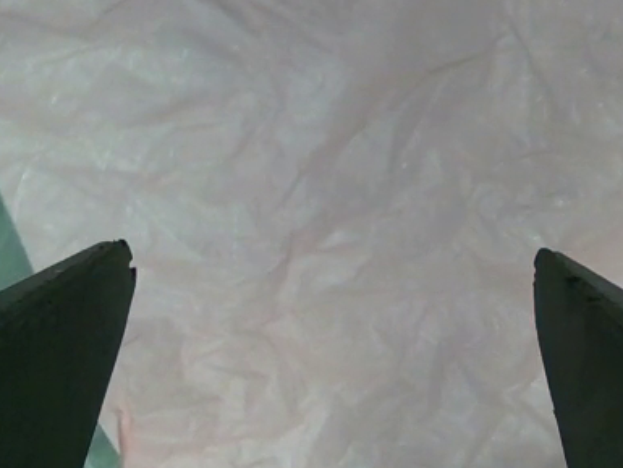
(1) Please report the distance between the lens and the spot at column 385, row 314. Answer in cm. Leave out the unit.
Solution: 36.0
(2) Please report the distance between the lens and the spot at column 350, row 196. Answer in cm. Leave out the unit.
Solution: 32.3
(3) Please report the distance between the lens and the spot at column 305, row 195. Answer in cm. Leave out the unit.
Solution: 31.9
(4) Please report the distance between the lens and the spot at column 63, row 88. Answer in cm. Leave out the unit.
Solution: 28.3
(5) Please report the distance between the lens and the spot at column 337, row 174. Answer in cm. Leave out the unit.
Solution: 31.5
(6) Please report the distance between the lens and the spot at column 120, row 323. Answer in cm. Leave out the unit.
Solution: 14.8
